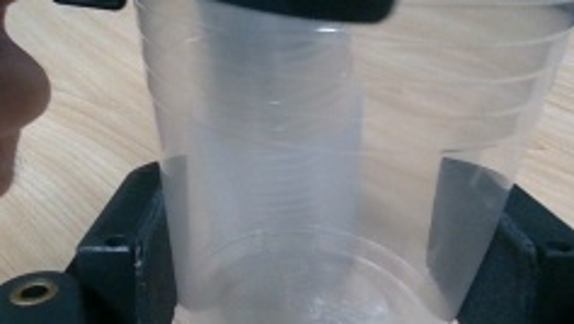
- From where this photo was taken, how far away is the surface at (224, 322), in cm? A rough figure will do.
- Looks like 8 centimeters.
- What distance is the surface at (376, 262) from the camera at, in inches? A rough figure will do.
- The surface at (376, 262) sits about 3 inches away.
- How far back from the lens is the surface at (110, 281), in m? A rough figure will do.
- Somewhere near 0.07 meters.
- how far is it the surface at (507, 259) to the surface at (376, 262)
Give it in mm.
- Estimated: 20 millimeters.
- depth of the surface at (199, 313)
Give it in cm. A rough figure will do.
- Estimated at 8 centimeters.
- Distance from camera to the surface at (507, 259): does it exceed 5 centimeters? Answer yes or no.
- Yes.
